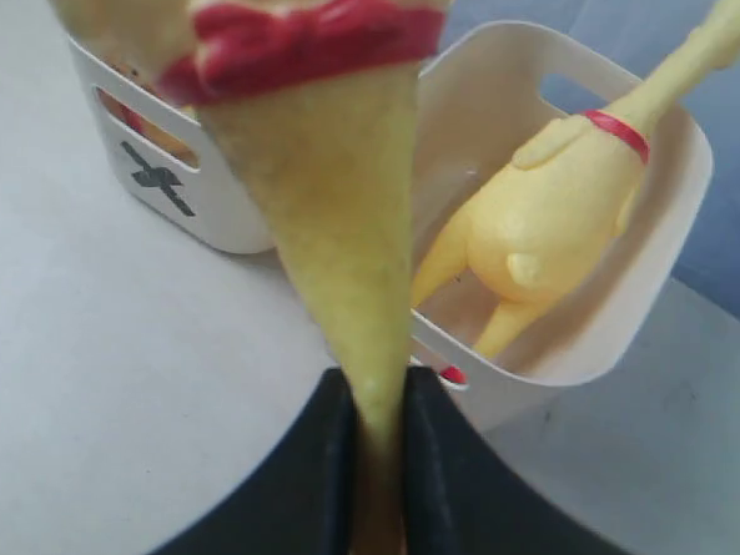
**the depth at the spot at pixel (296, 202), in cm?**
9.0 centimeters, roughly.

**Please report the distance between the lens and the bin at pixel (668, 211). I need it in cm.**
That's 37.8 centimeters.

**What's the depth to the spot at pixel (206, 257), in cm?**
Approximately 44.9 centimeters.

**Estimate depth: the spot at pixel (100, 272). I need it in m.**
0.427 meters.

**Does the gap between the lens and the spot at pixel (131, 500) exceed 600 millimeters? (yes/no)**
No

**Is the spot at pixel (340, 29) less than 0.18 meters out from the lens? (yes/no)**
Yes

